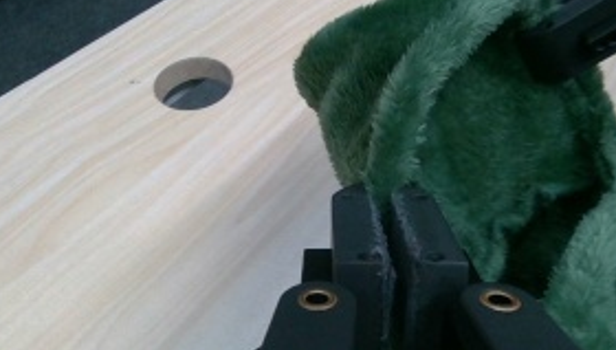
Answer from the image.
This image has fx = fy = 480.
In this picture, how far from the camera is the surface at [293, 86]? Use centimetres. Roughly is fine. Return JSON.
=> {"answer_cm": 31}
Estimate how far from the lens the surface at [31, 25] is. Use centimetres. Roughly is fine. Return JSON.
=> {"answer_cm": 146}
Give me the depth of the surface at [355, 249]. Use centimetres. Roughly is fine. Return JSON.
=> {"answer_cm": 8}
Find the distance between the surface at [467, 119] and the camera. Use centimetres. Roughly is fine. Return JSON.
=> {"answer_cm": 16}
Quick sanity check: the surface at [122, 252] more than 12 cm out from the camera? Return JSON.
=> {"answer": true}
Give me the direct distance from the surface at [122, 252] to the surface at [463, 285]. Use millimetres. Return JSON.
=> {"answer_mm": 202}
